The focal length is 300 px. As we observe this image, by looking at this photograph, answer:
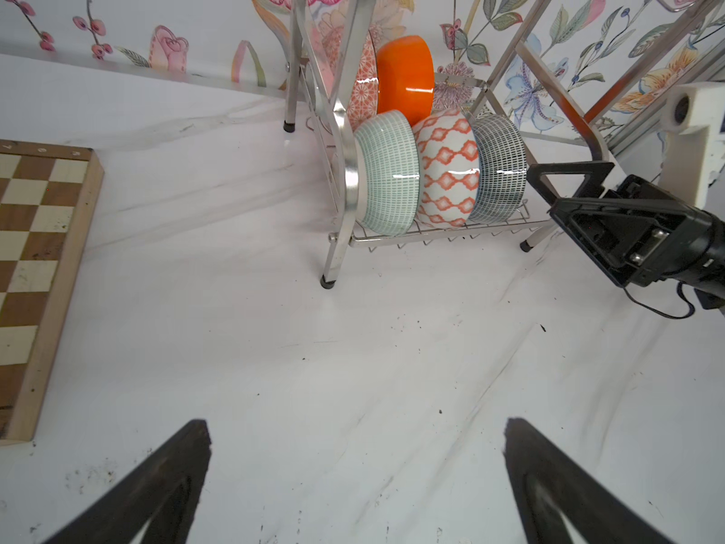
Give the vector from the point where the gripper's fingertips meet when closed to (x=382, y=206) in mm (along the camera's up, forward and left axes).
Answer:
(101, 165, -18)

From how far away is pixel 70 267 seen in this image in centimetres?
25.8

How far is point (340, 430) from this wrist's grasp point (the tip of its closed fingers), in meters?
0.199

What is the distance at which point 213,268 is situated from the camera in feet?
1.003

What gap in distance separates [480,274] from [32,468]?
1.469 feet

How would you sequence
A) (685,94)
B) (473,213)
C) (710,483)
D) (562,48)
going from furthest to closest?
(562,48) → (710,483) → (473,213) → (685,94)

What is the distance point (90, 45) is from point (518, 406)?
0.682m

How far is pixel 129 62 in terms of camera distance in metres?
0.418

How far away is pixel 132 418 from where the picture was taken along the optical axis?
23.6 centimetres

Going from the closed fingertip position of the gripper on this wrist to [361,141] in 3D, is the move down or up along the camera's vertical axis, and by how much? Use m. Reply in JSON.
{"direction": "up", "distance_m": 0.154}

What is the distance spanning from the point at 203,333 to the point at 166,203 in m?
0.144

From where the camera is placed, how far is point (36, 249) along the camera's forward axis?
0.242m

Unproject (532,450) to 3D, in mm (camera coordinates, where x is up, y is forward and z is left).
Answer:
(-46, 86, -47)

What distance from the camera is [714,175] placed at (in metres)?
0.236

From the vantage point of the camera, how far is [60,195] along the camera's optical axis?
0.869 ft

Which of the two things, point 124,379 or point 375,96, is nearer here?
point 124,379

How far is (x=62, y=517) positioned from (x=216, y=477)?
9.4 cm

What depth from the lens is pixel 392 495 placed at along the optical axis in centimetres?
26.6

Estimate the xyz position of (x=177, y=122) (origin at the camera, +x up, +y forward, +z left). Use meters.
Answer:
(0.174, 0.372, 0.230)

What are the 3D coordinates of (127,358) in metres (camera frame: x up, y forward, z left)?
(-0.067, 0.252, 0.196)

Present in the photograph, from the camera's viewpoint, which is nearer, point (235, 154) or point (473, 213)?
point (473, 213)

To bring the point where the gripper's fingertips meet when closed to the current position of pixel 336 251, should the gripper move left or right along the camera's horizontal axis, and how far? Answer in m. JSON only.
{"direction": "left", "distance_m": 0.023}

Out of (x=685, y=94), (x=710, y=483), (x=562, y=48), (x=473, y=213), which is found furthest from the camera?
(x=562, y=48)

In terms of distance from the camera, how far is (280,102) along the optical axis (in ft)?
1.460

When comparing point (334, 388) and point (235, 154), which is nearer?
point (334, 388)

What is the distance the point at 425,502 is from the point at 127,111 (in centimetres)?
50.8

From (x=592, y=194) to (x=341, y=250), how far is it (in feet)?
0.845
